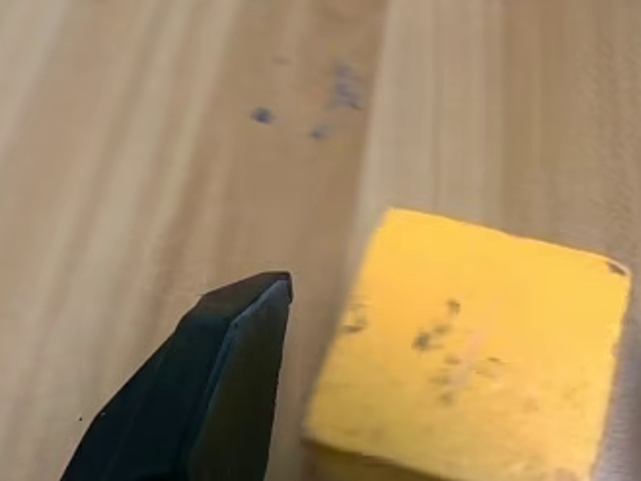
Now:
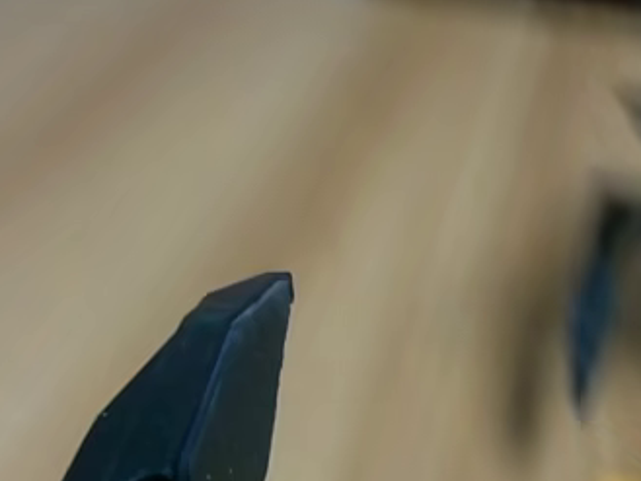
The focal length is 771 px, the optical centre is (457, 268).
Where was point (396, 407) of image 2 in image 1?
out of view
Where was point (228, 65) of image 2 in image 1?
out of view
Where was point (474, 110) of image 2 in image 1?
out of view
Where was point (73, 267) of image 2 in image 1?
out of view
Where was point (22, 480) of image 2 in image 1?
out of view
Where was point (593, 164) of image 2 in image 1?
out of view
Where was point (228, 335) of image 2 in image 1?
on the gripper
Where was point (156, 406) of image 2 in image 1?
on the gripper
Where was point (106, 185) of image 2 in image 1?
out of view
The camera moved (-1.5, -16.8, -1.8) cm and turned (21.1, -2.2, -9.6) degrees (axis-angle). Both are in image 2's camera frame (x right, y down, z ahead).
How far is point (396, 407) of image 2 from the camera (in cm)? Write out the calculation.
In image 1: out of view, so can't triangulate
Depth ≈ 34.6 cm
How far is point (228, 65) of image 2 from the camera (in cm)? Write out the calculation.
In image 1: out of view, so can't triangulate
Depth ≈ 57.0 cm
